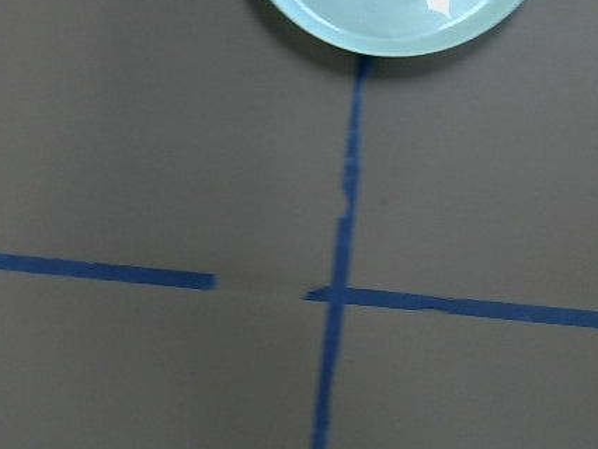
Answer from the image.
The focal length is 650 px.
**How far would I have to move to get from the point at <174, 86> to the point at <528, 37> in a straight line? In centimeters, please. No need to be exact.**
21 cm

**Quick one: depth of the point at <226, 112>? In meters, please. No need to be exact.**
0.39 m

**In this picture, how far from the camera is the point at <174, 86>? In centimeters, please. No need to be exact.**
39 cm

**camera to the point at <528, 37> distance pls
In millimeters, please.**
376 mm

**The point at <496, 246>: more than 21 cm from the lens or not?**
yes

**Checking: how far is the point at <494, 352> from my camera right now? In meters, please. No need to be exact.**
0.38 m

